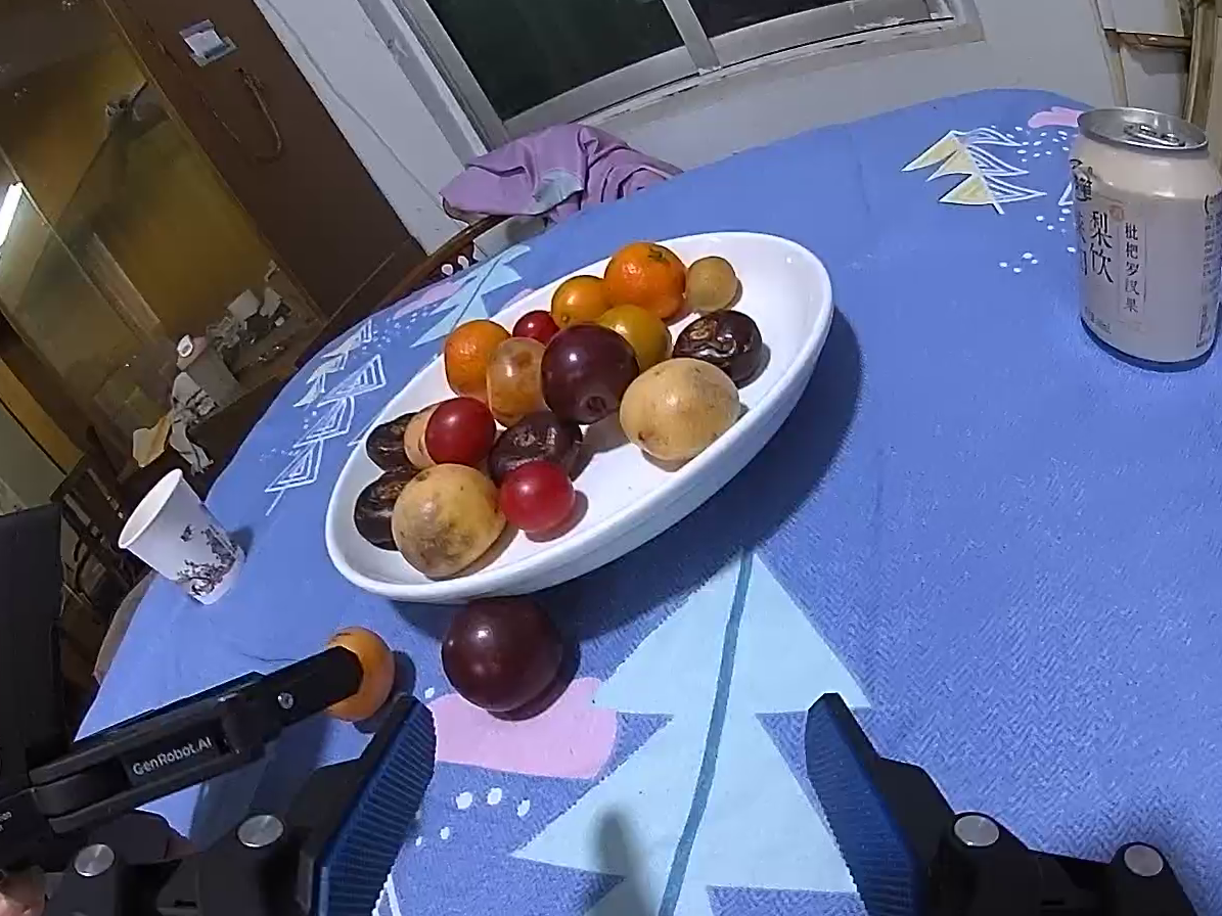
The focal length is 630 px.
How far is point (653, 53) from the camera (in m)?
1.095
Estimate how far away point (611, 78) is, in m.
1.147
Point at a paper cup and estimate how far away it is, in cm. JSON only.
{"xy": [182, 538], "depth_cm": 35.7}
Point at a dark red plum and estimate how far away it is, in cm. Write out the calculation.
Location: (502, 655)
Edges: (442, 663), (562, 653)
Apparent size = √((562 − 442)² + (663 − 653)²) = 120 px
True size ≈ 4.0 cm
Depth = focal length × true size ÷ apparent size = 630 × 4.0 ÷ 120 = 21.0 cm
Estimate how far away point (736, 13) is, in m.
0.967
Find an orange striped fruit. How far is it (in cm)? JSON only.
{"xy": [374, 671], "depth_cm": 21.6}
